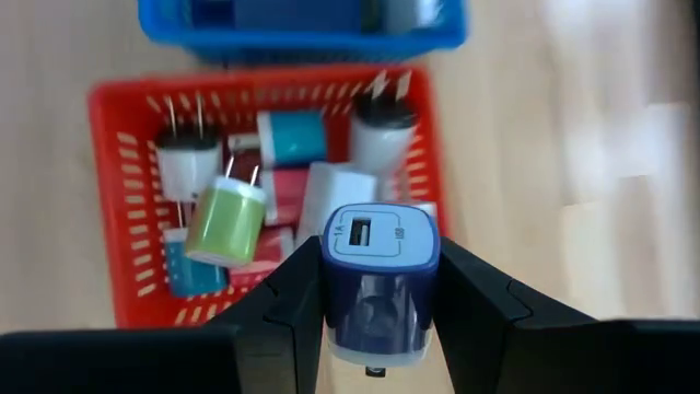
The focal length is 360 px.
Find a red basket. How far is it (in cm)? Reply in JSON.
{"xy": [111, 208], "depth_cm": 15.7}
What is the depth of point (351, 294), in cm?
8.7
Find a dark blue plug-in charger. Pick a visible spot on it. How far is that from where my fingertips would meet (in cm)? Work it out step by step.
Where the fingertips would meet: pixel (382, 255), depth ≈ 10.9 cm
Dark blue plug-in charger: pixel (380, 284), depth ≈ 8.5 cm
Ahead = object depth − fingertip depth = 8.5 − 10.9 = -2.4 cm
Right of the fingertips ≈ -0.3 cm
Down from the fingertips ≈ 0.3 cm
Straight-line distance = √(ahead² + right² + down²) = √((-2.4)² + (-0.3)² + 0.3²) = 2.4 cm
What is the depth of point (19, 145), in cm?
20.0
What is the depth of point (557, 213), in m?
0.273
